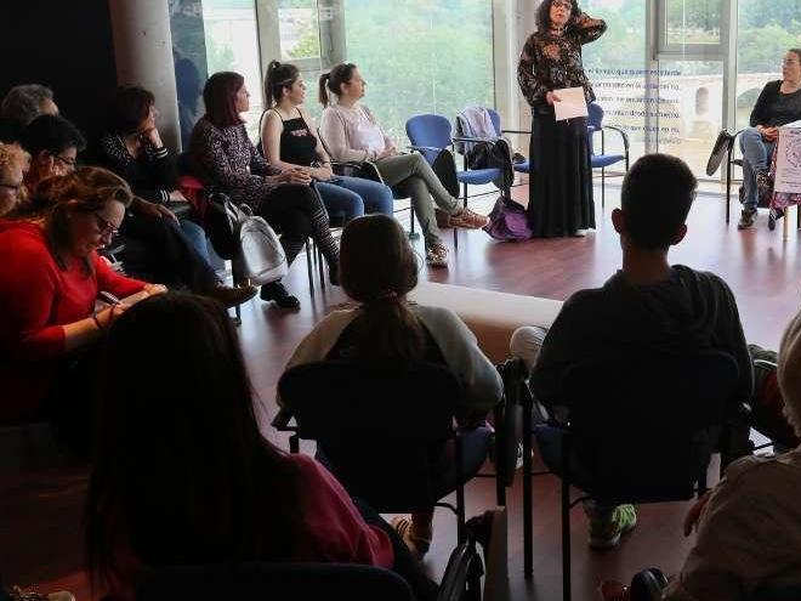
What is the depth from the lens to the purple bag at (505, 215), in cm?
705.1
